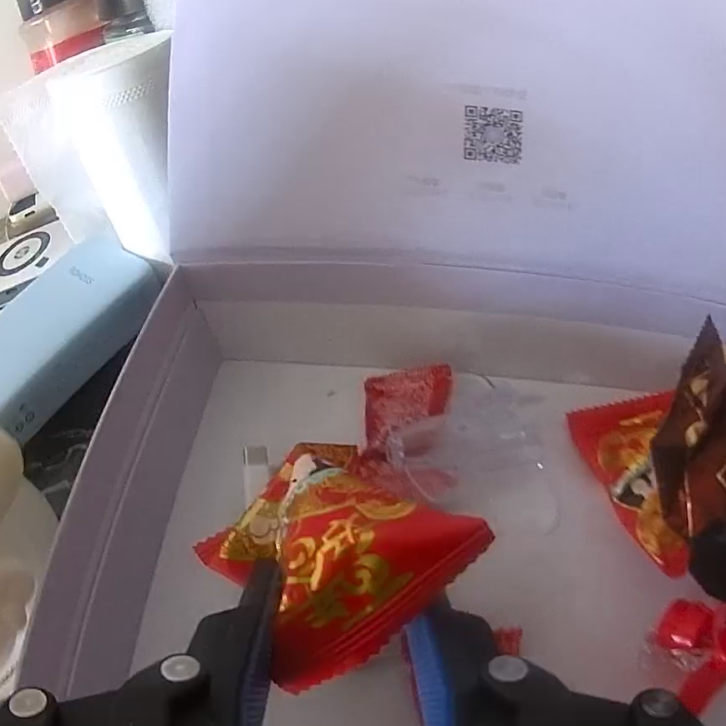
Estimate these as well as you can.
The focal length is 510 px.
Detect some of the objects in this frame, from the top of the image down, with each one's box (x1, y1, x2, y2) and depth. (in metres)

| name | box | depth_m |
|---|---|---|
| white tissue roll | [48, 32, 170, 260] | 0.154 |
| clear plastic piece | [386, 387, 559, 534] | 0.182 |
| dried hawthorn pouch | [194, 443, 357, 586] | 0.116 |

